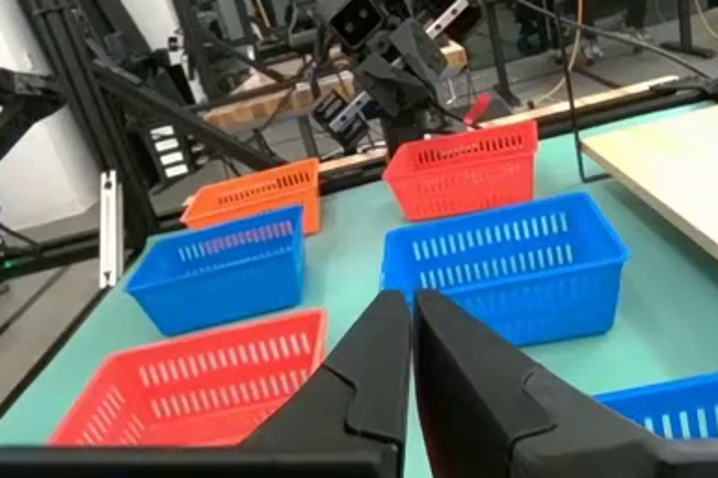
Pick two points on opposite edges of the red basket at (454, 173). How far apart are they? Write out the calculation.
Physical size: about 13.0 cm
Edge pixels: (391, 186), (532, 161)
Size in pixels = sqrt((532 - 391)^2 + (186 - 161)^2) = 143 px
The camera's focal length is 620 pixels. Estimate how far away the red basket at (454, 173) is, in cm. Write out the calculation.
Distance = focal length * physical size / size in pixels = 620 * 13.0 / 143 = 56.4 cm
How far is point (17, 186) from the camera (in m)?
3.185
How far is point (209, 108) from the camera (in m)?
1.605
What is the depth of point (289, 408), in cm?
6.7
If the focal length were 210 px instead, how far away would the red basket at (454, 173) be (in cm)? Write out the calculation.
Distance = focal length * physical size / size in pixels = 210 * 13.0 / 143 = 19.1 cm
